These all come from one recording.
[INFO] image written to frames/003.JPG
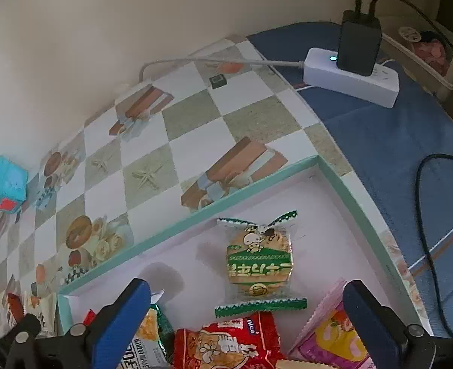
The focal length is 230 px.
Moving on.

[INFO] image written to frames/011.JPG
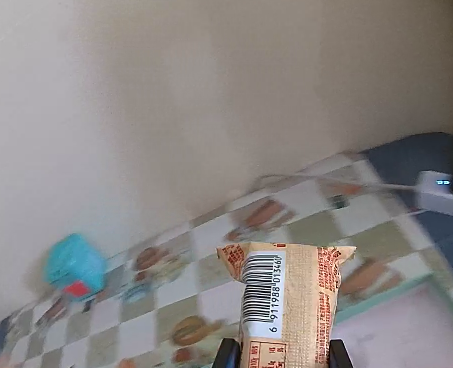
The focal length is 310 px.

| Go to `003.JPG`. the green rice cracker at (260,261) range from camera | 15.4cm |
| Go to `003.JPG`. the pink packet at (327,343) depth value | 10.8cm |
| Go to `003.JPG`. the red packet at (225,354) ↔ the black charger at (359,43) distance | 28.4cm |
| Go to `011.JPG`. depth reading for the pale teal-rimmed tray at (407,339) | 21.9cm |
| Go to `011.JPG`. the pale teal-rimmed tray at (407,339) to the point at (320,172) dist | 28.0cm |
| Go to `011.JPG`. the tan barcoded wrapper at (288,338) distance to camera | 9.6cm |
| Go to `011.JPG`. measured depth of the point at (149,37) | 37.2cm |
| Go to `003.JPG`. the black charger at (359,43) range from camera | 17.1cm |
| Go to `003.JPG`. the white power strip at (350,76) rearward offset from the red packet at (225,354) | 10.1cm |
